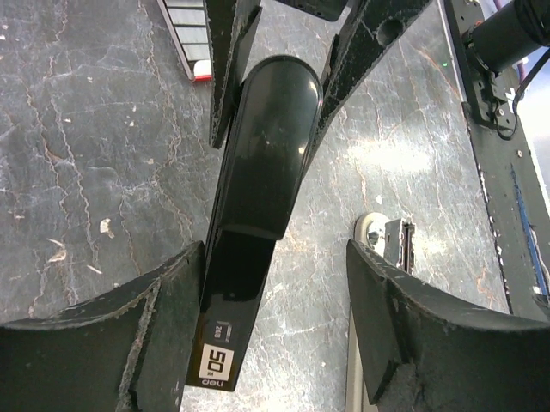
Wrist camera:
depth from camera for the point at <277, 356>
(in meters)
0.203m

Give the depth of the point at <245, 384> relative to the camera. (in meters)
0.190m

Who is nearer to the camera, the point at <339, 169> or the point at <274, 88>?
the point at <274, 88>

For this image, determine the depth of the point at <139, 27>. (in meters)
0.222m

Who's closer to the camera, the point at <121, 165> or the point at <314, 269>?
the point at <121, 165>

